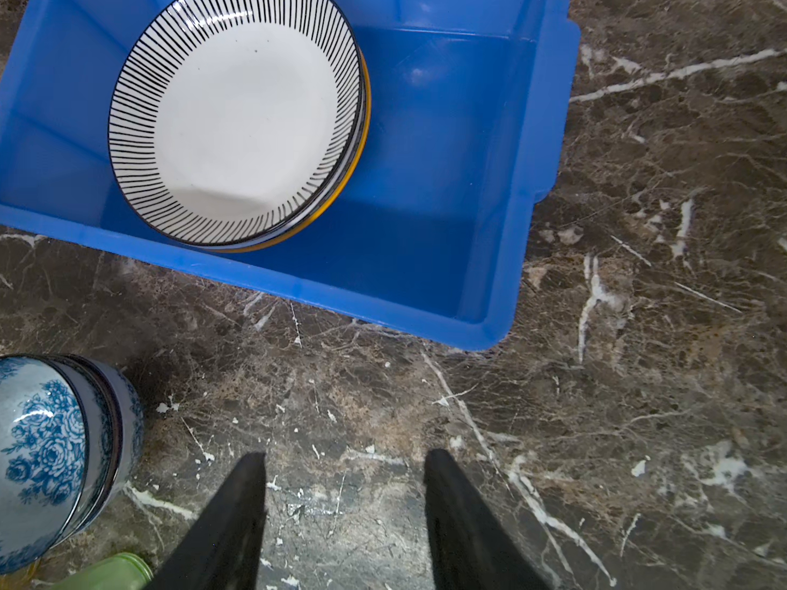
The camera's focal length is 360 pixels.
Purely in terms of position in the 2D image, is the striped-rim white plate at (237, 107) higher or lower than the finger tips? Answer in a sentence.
In the 2D image, the striped-rim white plate at (237, 107) appears higher than the finger tips.
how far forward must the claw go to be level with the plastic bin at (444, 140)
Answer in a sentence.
The axial distance from the jaws to the plastic bin is 234 mm.
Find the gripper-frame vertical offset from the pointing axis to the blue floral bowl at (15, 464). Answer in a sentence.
The TCP, moving up or down in gripper coordinates to center on the blue floral bowl at (15, 464), needs to go 154 mm down.
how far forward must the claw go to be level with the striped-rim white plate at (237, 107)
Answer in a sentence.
The axial distance from the jaws to the striped-rim white plate is 263 mm.
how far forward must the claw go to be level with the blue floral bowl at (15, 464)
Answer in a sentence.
The axial distance from the jaws to the blue floral bowl is 115 mm.
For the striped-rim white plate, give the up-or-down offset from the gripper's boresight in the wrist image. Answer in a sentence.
The TCP, moving up or down in the tool frame to center on the striped-rim white plate, needs to go 61 mm up.
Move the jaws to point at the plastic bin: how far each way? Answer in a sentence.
To aim the arm at the plastic bin, jog it 81 mm to the right and 41 mm up.
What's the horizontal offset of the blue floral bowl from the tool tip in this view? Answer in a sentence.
The lateral offset of the blue floral bowl from the gripper fingertips is 240 mm to the left.
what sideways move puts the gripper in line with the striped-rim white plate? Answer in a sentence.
The TCP must translate sideways to align with the striped-rim white plate, by 87 mm to the left.
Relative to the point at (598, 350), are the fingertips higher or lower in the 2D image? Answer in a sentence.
In the 2D image, the fingertips appear lower than the point at (598, 350).
